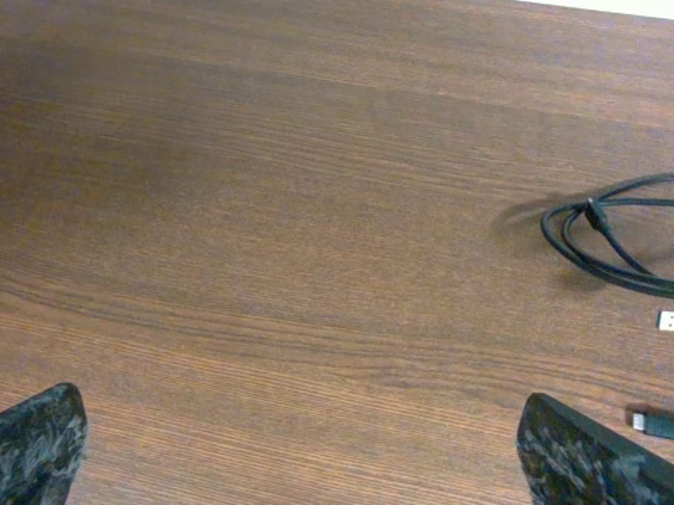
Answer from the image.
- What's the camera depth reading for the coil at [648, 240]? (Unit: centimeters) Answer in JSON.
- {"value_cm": 39.0}
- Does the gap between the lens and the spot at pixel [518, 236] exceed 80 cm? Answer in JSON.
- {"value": false}
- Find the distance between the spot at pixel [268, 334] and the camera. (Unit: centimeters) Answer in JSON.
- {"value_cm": 34.6}
